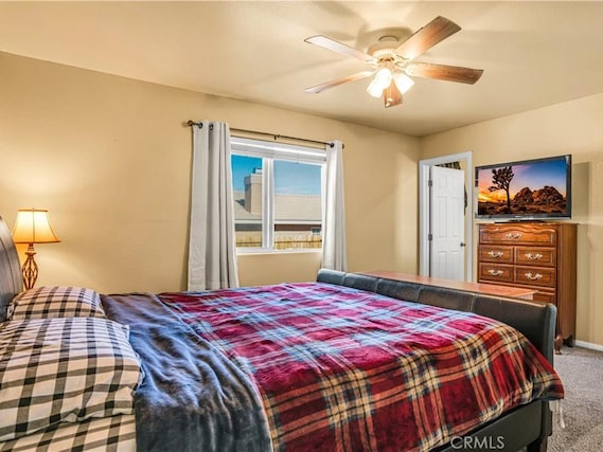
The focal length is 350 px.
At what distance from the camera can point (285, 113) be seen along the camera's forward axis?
404 cm

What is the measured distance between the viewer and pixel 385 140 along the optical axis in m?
4.89

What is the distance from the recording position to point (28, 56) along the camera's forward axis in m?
2.77

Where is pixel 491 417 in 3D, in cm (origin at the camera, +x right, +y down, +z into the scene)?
(77, 78, 143)

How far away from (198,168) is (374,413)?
113 inches

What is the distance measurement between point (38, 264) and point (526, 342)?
345cm

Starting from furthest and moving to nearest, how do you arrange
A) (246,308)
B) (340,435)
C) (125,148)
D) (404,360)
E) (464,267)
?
(464,267) > (125,148) > (246,308) > (404,360) > (340,435)

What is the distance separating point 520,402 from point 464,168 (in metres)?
5.22

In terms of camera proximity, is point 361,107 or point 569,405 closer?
point 569,405

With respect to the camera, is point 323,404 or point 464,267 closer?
point 323,404

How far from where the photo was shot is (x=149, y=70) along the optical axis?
9.85ft

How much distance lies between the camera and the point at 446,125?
4.64 metres

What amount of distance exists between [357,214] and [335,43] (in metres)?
2.74

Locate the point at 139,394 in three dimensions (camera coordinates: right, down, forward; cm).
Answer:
(-44, 45, 93)

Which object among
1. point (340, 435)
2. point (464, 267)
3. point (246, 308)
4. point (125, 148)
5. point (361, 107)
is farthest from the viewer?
point (464, 267)

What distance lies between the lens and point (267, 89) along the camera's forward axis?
3.43 meters

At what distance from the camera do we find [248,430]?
0.92 meters

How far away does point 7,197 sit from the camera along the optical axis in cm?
274

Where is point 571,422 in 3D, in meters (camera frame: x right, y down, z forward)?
(1.64, 1.19, 2.13)

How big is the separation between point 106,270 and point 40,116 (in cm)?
138

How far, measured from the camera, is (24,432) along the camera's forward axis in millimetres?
776

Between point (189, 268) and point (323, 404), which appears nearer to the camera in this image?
point (323, 404)

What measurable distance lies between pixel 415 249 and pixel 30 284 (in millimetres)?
4561
